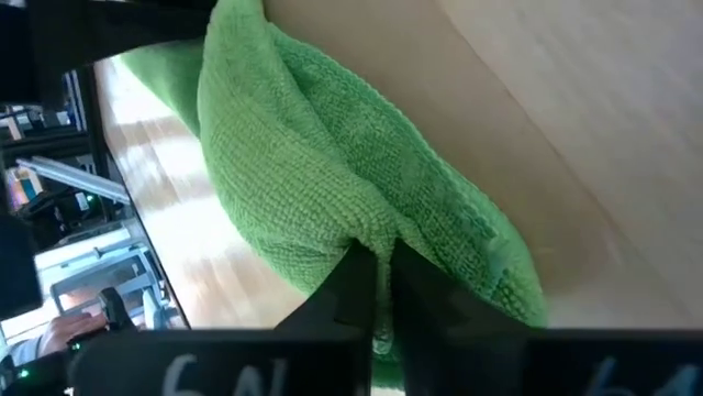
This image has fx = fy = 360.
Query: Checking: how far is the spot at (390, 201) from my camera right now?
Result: The depth is 104 millimetres.
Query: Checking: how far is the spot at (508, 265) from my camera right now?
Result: The depth is 85 millimetres.
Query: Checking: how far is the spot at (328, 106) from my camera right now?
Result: The depth is 115 millimetres.
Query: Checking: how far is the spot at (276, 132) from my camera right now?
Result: The depth is 114 millimetres.
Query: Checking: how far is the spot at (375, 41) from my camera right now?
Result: The depth is 99 millimetres.
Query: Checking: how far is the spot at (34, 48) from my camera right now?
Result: The depth is 93 millimetres.
